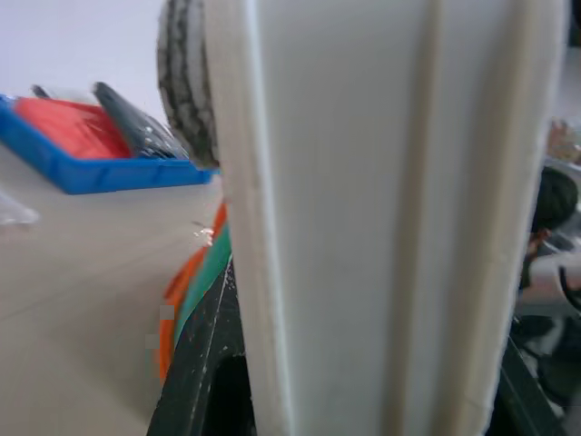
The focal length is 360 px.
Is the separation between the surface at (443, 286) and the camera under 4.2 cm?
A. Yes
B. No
B. No
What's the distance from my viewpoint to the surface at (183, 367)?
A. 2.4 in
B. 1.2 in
A. 2.4 in
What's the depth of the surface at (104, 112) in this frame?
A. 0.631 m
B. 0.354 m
A. 0.631 m
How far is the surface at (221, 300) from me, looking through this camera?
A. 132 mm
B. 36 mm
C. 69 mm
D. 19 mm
C. 69 mm
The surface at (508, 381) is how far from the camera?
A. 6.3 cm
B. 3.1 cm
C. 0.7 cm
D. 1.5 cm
A. 6.3 cm
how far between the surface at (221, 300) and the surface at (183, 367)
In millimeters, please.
13 mm.
